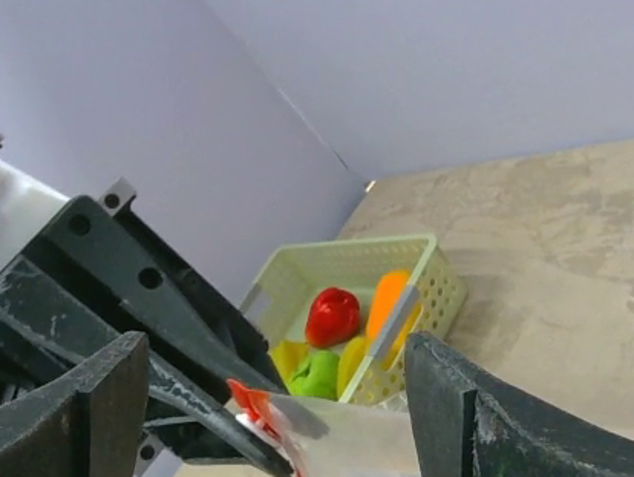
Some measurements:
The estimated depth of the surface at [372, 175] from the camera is 969 millimetres.
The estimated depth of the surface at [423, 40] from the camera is 702 millimetres.
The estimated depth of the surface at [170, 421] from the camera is 209 millimetres.
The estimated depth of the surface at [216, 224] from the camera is 855 millimetres.
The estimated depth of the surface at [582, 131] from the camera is 674 millimetres.
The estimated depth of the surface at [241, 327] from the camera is 249 millimetres.
